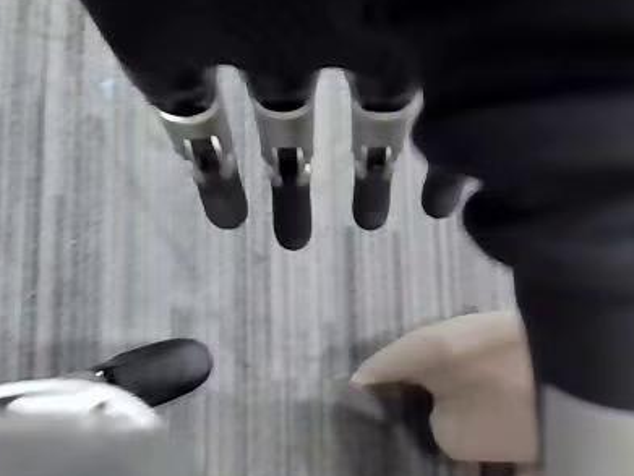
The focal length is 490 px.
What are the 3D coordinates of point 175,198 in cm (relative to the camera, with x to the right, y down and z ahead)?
(-17.1, -4.6, 61.8)

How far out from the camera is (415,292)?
0.679 m

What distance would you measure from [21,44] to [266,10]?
2.187ft

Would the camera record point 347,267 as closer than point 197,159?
No

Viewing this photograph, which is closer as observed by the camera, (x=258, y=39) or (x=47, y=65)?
(x=258, y=39)

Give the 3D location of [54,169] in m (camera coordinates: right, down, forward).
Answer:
(-0.300, -0.076, 0.592)

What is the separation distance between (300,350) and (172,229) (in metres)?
0.215

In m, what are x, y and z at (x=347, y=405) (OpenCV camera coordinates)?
(0.039, 0.216, 0.609)

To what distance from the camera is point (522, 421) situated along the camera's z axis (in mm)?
419

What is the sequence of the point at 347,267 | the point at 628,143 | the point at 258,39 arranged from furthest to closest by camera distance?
1. the point at 347,267
2. the point at 258,39
3. the point at 628,143

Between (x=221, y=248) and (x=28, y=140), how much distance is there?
243 millimetres

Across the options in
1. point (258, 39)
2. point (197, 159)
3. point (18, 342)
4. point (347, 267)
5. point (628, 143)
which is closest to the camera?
point (628, 143)

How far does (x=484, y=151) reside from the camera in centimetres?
6.2

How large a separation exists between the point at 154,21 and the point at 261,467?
1.862 ft

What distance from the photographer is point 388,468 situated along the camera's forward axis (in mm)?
602

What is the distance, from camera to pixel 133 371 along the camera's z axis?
1.715 feet

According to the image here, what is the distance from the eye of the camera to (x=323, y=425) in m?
0.593

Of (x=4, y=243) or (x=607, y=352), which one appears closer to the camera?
(x=607, y=352)

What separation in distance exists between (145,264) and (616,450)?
0.574m

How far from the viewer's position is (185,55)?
0.091 metres

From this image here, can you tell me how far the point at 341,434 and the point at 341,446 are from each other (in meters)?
0.014

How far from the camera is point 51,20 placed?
0.637m

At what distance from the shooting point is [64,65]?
62.7cm
